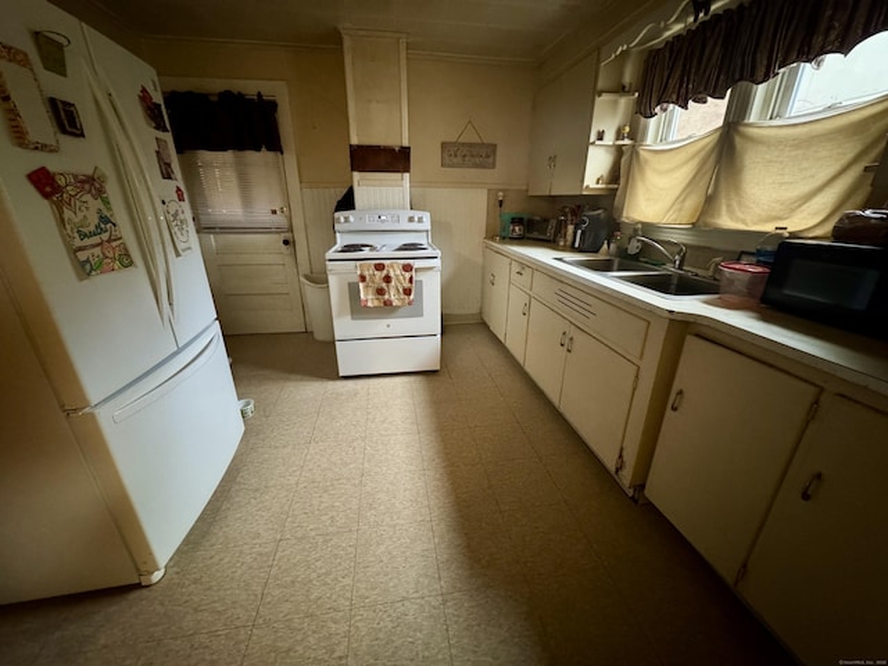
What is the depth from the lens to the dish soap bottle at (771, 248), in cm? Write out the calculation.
Edges: (782, 226), (759, 264)
Physical size across the line of sight ≈ 18.0 cm
Size in the image = √((782 − 759)² + (264 − 226)²) = 44 px
Focal length ≈ 340 px
Depth = focal length × physical size ÷ size in the image = 340 × 18.0 ÷ 44 = 139.1 cm
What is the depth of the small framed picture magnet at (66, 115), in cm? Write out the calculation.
Edges: (47, 97), (84, 137)
Physical size across the line of sight ≈ 14.4 cm
Size in the image = √((84 − 47)² + (137 − 97)²) = 54 px
Depth = focal length × physical size ÷ size in the image = 340 × 14.4 ÷ 54 = 90.7 cm
